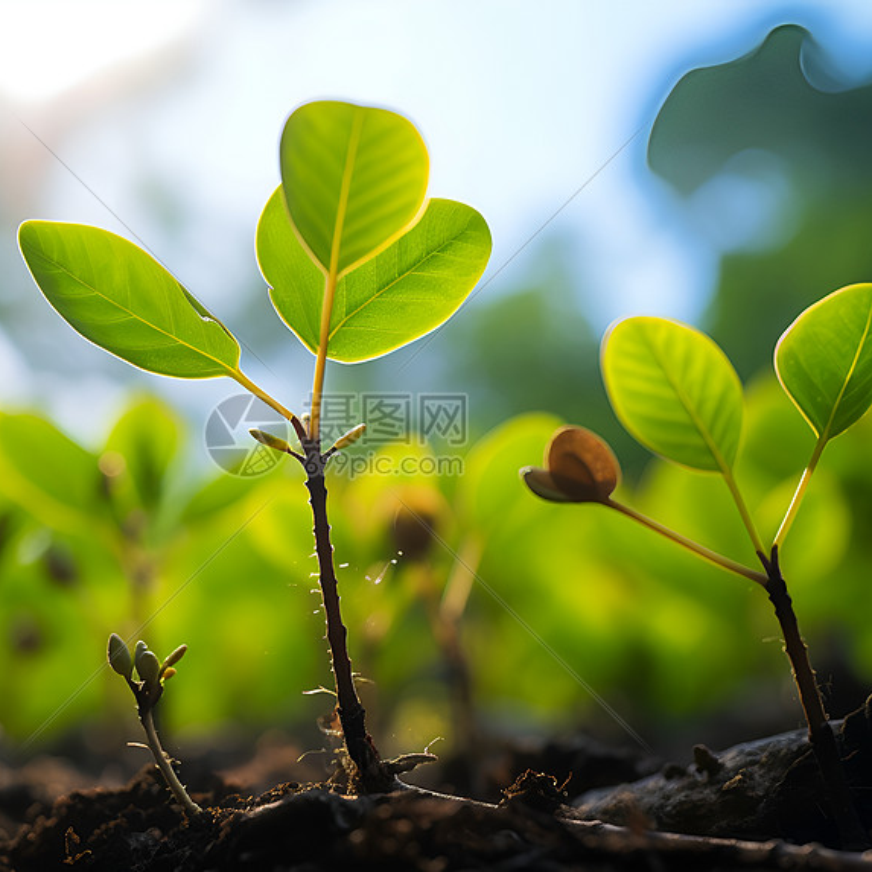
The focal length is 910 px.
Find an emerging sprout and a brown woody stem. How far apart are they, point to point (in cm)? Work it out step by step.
Emerging sprout: pixel (709, 436), depth ≈ 20.4 cm
Brown woody stem: pixel (814, 708), depth ≈ 17.6 cm
Difference across the image ≈ 5.3 cm
Depth difference = 20.4 − 17.6 = 2.8 cm
Total distance = √(difference across the image² + depth difference²) = √(5.3² + 2.8²) = 6.0 cm
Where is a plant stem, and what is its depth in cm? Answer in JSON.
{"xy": [340, 638], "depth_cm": 18.8}
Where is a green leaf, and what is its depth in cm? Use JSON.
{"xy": [376, 283], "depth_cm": 20.8}
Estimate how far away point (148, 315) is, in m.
0.199
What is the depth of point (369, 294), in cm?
20.8
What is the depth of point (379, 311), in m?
0.209
